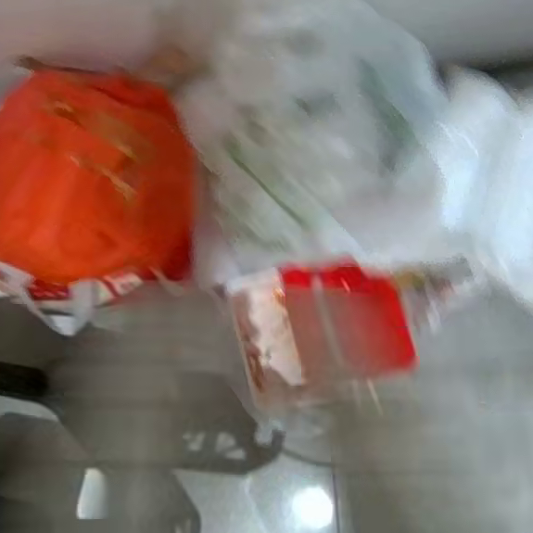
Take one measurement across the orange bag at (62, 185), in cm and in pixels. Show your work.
Physical size ~ 19.9 cm
Edges: (59, 70), (65, 284)
Apparent size = sqrt((65 - 59)**2 + (284 - 70)**2) = 214 px
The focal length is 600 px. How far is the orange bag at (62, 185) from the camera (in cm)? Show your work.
Distance = focal length * physical size / apparent size = 600 * 19.9 / 214 = 55.8 cm
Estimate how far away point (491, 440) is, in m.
0.758
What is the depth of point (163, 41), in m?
0.589
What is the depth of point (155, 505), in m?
0.817
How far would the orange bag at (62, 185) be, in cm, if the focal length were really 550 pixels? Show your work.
Distance = focal length * physical size / apparent size = 550 * 19.9 / 214 = 51.1 cm
